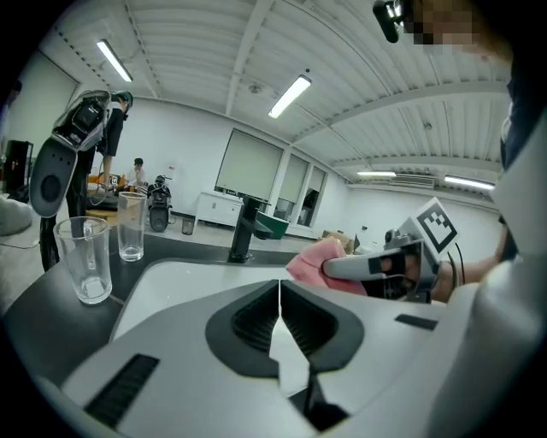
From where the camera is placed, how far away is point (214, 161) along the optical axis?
2.956 metres

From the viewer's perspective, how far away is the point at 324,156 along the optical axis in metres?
3.889

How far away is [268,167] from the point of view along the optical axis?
3.624 metres

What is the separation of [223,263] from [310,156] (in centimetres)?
446.0

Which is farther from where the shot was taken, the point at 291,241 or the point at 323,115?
the point at 291,241

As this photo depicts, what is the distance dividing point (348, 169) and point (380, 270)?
5.088 meters

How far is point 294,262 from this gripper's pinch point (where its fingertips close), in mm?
68

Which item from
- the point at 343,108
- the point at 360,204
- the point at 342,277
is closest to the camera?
the point at 342,277

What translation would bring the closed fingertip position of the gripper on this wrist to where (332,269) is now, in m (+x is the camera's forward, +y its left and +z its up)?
(0.047, -0.067, -0.016)

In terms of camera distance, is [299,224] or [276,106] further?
[299,224]

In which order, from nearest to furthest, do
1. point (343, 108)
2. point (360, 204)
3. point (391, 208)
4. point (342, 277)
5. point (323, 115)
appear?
point (342, 277) → point (343, 108) → point (323, 115) → point (391, 208) → point (360, 204)

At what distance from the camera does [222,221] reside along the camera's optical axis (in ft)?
9.321

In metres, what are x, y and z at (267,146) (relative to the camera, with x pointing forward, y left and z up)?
(3.462, 0.249, 2.071)

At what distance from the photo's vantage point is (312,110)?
6.689 ft

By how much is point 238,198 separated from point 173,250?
10.250 ft

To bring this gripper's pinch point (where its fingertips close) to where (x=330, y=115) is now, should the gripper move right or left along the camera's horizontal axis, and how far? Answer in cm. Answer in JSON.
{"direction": "right", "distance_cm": 104.8}

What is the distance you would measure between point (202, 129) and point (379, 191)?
5.852m

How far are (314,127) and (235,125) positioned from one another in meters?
2.035

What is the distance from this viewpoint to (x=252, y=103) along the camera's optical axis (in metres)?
2.243

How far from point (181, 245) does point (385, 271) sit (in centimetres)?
45.0

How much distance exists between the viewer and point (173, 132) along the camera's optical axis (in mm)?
2300

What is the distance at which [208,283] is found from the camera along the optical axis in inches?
9.35

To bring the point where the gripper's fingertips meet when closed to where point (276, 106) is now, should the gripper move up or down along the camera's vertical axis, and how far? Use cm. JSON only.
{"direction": "up", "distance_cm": 195.7}

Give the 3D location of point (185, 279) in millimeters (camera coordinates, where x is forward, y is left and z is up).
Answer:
(223, 190, -129)

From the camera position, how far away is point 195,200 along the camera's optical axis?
2942mm

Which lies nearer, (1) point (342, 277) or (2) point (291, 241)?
(1) point (342, 277)

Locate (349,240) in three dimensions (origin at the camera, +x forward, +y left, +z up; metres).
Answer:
(2.719, -1.715, -0.528)
